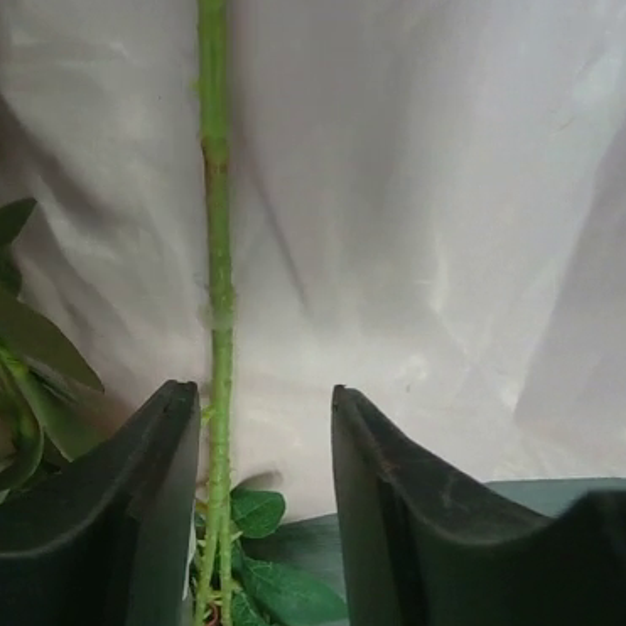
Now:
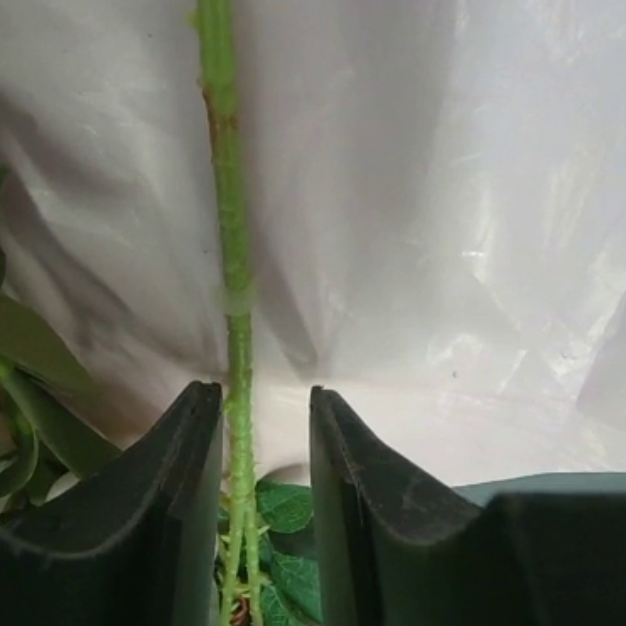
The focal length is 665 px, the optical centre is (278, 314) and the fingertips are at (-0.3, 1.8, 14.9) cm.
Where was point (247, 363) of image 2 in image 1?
[228, 374]
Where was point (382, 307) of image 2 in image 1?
[345, 329]
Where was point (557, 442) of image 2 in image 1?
[498, 452]
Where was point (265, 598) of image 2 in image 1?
[236, 605]
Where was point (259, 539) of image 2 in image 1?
[232, 545]
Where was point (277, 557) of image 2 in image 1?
[248, 563]
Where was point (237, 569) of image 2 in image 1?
[210, 575]
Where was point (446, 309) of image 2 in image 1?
[401, 330]
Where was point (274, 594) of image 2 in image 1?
[244, 601]
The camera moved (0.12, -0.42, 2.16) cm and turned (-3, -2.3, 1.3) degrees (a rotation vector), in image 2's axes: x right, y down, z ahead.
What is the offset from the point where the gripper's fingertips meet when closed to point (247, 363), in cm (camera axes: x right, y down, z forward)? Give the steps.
Match in image 1: (228, 374)
Lens distortion: small
Without the rotation = (228, 374) rotated by (3, 2.3, -1.3) degrees = (256, 340)
Disparity in y = 340 - 363 = -23 px
Pixels from centre = 340 - 314 = 26 px
Depth = (focal length * move down - pixels from centre * move ahead) / disparity = (665 * (-0.42) - 26 * 2.16) / (-23) = (-279.3 - 56.16) / (-23) = -335.46 / (-23) = 14.6 cm
Right of the camera = (x - centre x) * depth / focal length = (247 - 278) * 14.6 / 665 = -0.7 cm
Down from the camera = (y - centre y) * depth / focal length = (363 - 314) * 14.6 / 665 = 1.1 cm
From the fingertips = (right, down, depth) - fingertips = (-0.7, 1.1, 14.6) - (-0.3, 1.8, 14.9) = (-0.4, -0.7, -0.3) cm
Between the fingers? yes
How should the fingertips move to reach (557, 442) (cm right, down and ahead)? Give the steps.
Match in image 1: (498, 452)
Lens distortion: small
Without the rotation = (498, 452) rotated by (3, 2.3, -1.3) degrees = (529, 412)
Disparity in y = 412 - 442 = -30 px
Pixels from centre = 412 - 314 = 98 px
Depth = (focal length * move down - pixels from centre * move ahead) / disparity = (665 * (-0.42) - 98 * 2.16) / (-30) = (-279.3 - 211.68) / (-30) = -490.98 / (-30) = 16.4 cm
Right of the camera = (x - centre x) * depth / focal length = (557 - 278) * 16.4 / 665 = 6.9 cm
Down from the camera = (y - centre y) * depth / focal length = (442 - 314) * 16.4 / 665 = 3.2 cm
From the fingertips = (right, down, depth) - fingertips = (6.9, 3.2, 16.4) - (-0.3, 1.8, 14.9) = (7.2, 1.4, 1.5) cm
Between the fingers? no
